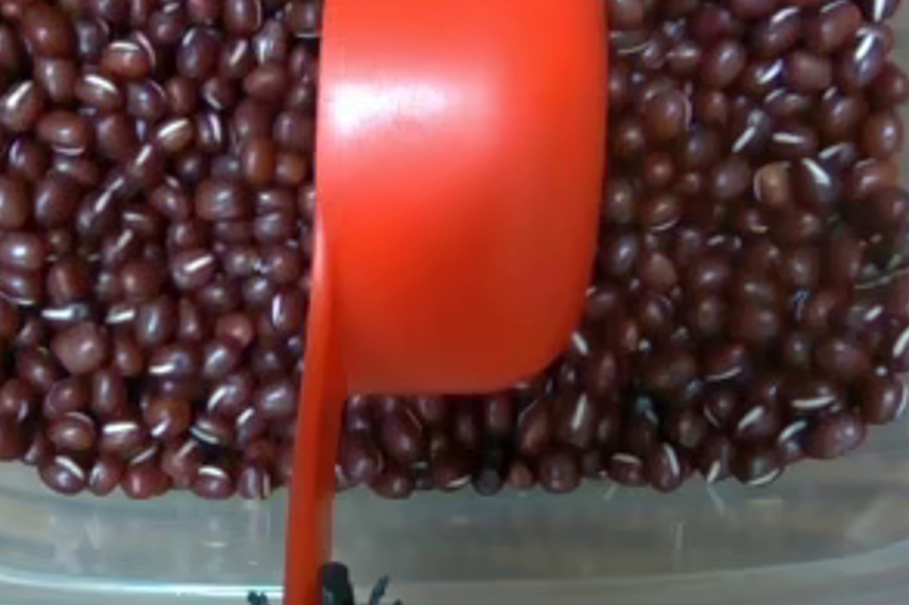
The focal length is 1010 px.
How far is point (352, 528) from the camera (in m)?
0.18
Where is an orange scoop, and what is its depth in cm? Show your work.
Location: (460, 29)
Opposite edges: (315, 265), (585, 284)
Span in pixels = sqrt((585 - 315)^2 + (284 - 265)^2) = 271 px
Physical span: about 2.9 cm
Depth = focal length * physical span / span in pixels = 1010 * 2.9 / 271 = 10.8 cm
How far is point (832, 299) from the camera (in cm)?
13.7
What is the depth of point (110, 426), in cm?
14.5
